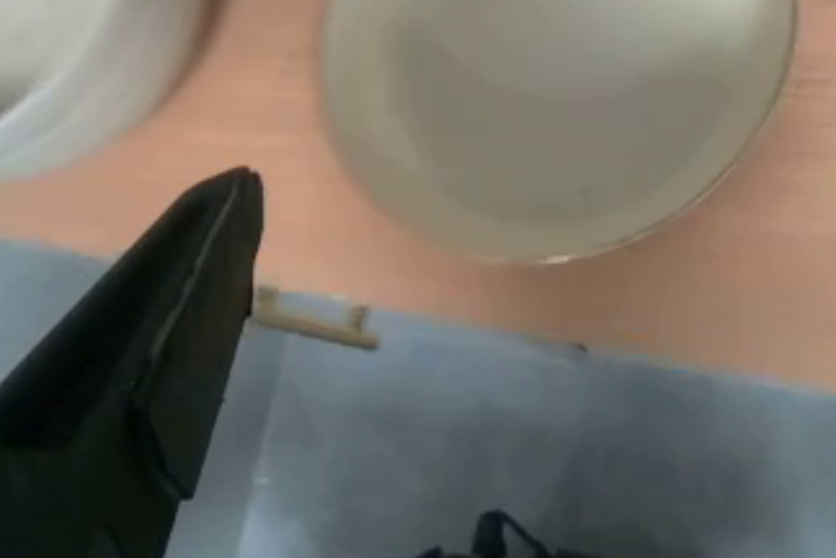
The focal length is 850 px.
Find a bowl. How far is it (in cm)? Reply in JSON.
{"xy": [563, 14], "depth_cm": 29.9}
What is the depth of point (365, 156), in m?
0.291
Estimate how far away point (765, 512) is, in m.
0.913
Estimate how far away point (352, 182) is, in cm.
29.6
